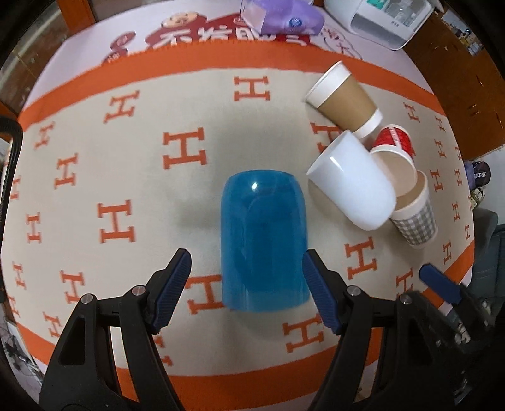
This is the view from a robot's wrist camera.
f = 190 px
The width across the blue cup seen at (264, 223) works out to 70 millimetres.
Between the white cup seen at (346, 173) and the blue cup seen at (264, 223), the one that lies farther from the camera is the white cup.
